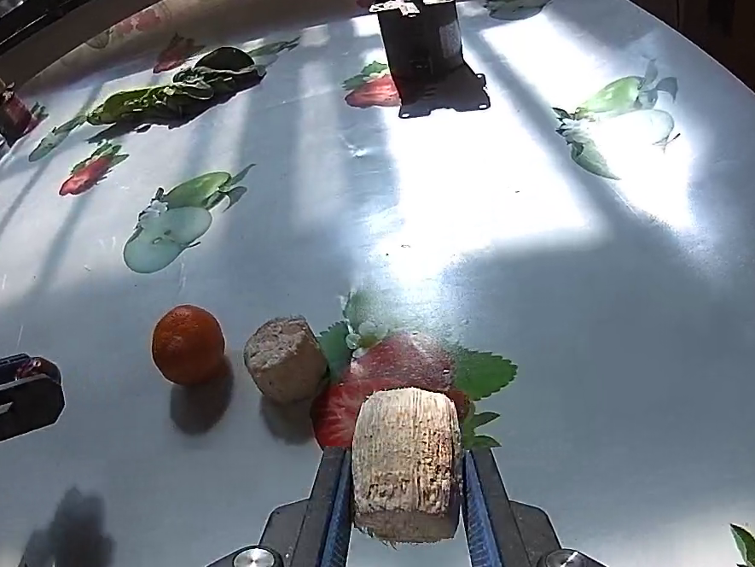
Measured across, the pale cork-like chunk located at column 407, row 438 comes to 2 centimeters.
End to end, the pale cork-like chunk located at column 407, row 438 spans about 3 centimeters.
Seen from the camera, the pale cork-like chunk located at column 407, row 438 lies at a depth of 11 centimeters.
